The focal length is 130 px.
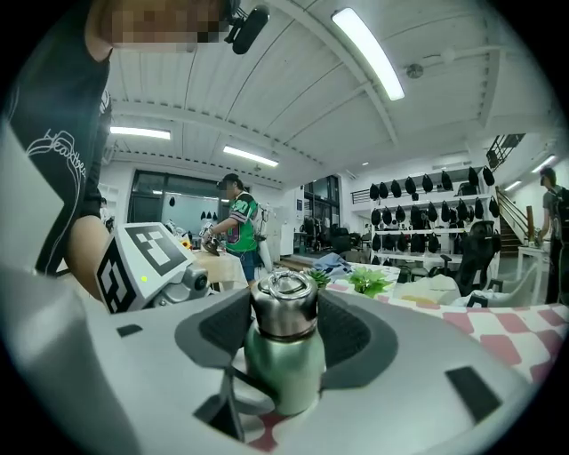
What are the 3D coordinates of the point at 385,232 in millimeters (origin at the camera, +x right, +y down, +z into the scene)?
(1557, 112, 1762)

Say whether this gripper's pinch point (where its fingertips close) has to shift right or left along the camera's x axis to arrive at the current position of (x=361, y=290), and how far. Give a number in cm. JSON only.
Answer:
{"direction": "right", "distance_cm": 18.0}

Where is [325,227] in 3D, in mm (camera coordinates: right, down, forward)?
(1838, 85, 5673)

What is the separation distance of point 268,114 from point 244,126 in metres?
0.507

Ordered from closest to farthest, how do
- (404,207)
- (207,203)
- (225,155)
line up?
(404,207), (225,155), (207,203)

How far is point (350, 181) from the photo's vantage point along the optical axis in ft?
18.963

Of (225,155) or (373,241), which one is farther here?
(225,155)

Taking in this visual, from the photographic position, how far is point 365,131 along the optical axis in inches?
76.08

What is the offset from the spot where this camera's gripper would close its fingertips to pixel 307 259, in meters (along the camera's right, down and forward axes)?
(0.689, 0.955, 3.663)

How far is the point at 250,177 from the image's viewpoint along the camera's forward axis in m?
4.070

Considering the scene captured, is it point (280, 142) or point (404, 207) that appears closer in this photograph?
point (404, 207)

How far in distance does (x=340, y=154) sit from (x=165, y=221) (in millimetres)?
4786

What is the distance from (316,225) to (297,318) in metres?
5.540

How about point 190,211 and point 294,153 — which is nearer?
point 294,153

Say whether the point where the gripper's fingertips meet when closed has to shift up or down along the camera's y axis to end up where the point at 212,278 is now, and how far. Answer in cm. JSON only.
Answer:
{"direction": "down", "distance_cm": 37.4}

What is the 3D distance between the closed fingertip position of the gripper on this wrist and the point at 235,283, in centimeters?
112.0

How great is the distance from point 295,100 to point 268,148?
3.640 ft

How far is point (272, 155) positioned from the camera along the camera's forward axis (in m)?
2.956

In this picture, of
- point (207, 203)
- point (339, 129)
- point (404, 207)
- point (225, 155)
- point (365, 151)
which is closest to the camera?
point (404, 207)

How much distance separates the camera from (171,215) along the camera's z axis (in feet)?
9.909

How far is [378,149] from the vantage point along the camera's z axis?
7.453 feet

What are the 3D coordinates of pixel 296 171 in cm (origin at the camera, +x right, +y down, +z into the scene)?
(37.9, -158.9, 376.3)

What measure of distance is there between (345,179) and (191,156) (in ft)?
19.505

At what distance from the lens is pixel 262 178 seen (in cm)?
434.7

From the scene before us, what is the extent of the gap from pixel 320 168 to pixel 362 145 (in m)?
1.271

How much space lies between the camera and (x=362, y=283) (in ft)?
0.852

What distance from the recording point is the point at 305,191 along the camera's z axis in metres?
5.359
